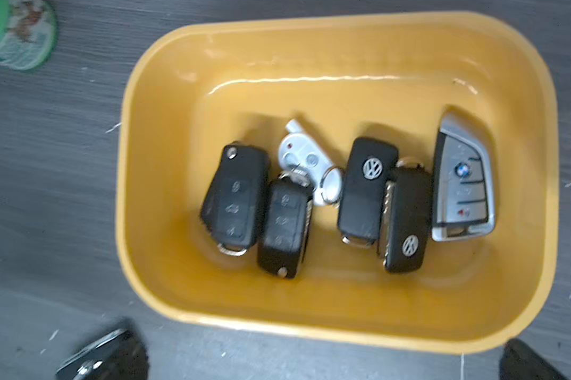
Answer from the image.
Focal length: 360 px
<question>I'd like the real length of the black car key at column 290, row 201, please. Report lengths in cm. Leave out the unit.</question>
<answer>7.0</answer>
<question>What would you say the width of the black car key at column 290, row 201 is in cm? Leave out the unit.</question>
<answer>3.1</answer>
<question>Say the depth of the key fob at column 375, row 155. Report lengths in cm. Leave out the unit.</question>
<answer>23.6</answer>
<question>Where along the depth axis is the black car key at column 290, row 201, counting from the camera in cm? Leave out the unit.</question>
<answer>24.0</answer>
